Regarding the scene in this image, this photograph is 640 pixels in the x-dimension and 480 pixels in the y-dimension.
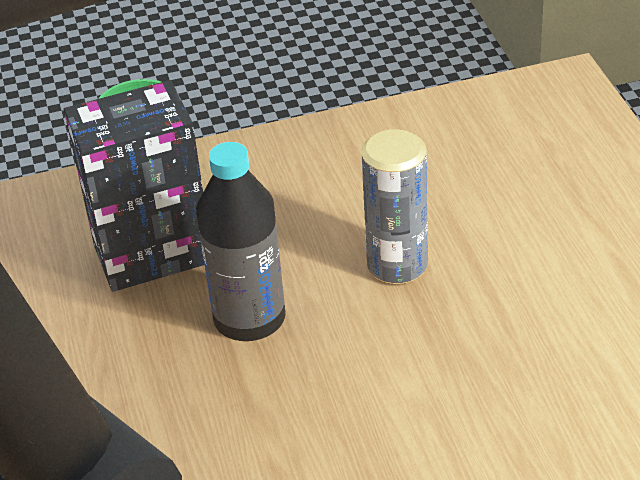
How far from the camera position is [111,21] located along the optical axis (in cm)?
292.5

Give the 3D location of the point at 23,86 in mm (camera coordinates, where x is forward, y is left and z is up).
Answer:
(2777, 568, 294)

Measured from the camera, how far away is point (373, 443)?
112.2 centimetres

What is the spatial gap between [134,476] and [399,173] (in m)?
0.363

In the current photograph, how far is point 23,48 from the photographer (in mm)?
2872

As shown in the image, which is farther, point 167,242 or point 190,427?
point 167,242

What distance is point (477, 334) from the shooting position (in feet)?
3.940

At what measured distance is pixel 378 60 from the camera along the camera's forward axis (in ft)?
9.091

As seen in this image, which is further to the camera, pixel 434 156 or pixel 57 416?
pixel 434 156

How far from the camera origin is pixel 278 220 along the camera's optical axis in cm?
132.1

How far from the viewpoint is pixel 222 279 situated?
116.7 centimetres

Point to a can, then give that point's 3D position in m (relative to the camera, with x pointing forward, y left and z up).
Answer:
(395, 205), at (1.184, -0.062, 0.028)

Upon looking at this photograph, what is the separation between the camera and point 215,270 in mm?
1165

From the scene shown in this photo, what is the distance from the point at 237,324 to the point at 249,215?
0.114 m

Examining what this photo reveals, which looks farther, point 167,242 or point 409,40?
point 409,40

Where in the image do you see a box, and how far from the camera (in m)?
[139,182], 1.197 m

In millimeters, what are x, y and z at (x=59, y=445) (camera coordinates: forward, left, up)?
(879, 158, -125)

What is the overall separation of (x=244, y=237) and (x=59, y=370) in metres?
0.298

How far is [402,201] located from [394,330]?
11.1 cm
